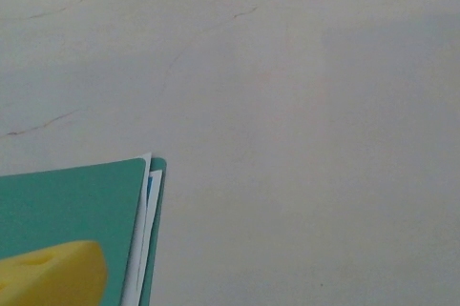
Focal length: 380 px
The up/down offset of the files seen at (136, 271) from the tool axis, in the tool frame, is 6.9 centimetres down.
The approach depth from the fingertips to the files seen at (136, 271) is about 5.9 centimetres.
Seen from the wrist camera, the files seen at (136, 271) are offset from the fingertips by 7.2 centimetres left.
